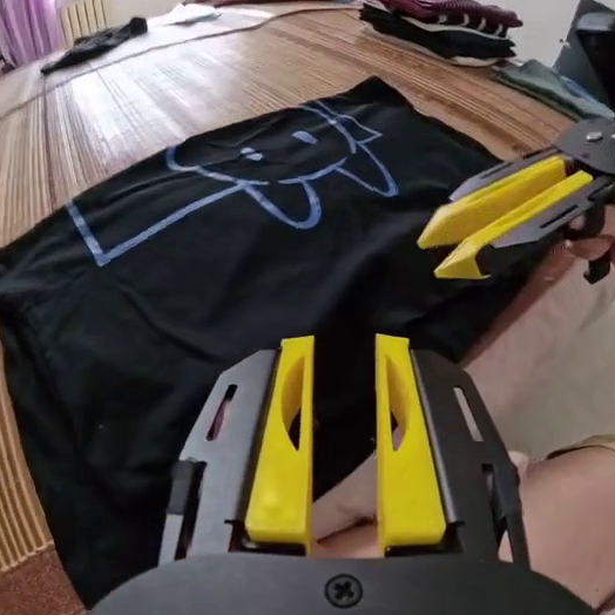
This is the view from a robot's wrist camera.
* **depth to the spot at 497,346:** 0.351 m
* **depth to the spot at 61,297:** 0.352 m
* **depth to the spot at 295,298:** 0.347 m
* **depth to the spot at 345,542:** 0.248 m
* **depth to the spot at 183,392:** 0.285 m
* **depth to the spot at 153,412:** 0.273 m
